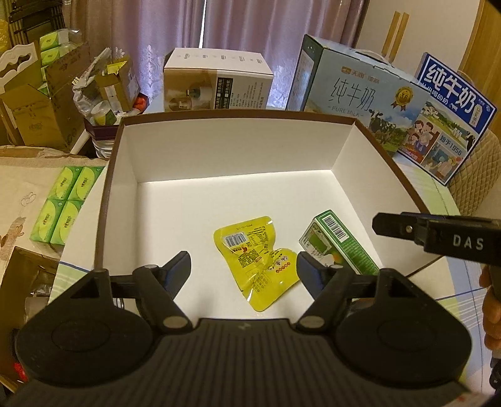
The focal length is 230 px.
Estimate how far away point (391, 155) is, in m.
0.49
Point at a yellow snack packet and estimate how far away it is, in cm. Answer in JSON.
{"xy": [263, 271], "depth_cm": 25.9}
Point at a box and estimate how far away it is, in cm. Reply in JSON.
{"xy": [200, 78], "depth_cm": 33.3}
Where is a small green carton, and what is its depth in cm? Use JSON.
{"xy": [329, 242], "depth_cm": 25.6}
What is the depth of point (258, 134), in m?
0.31
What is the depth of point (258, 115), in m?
0.29
